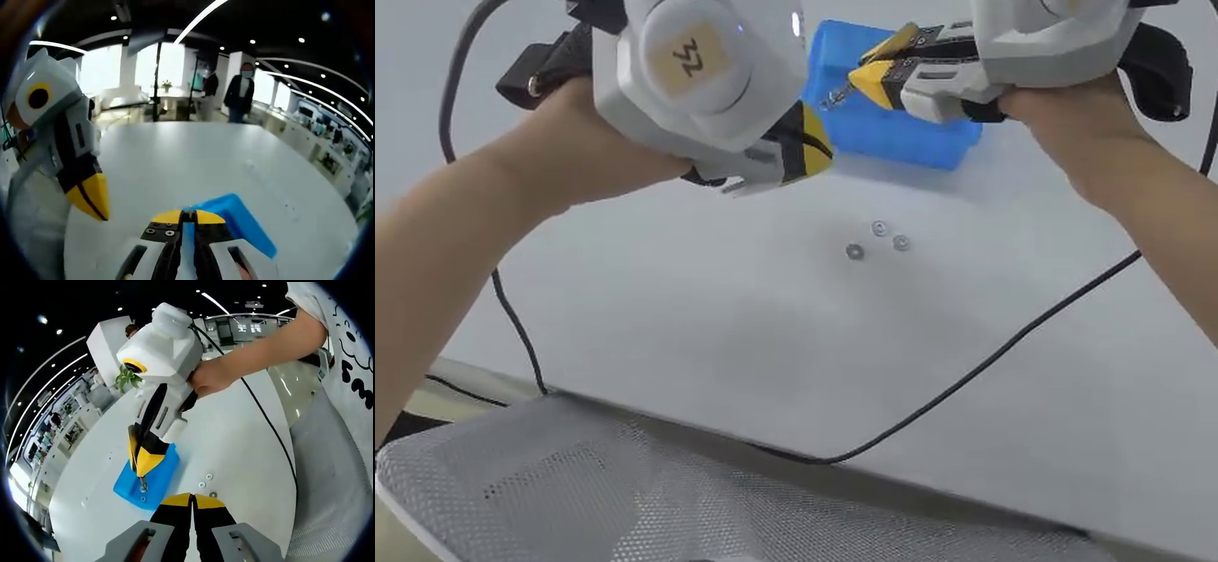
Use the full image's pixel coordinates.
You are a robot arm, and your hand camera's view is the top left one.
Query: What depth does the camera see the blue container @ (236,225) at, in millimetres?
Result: 218 millimetres
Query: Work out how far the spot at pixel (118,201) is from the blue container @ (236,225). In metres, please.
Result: 0.285 metres
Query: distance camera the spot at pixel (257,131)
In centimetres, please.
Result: 83.0 centimetres
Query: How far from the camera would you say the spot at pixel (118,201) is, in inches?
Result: 9.7 inches
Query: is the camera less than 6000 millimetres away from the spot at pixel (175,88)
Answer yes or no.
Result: yes
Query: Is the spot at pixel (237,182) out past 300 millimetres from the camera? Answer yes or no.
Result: yes
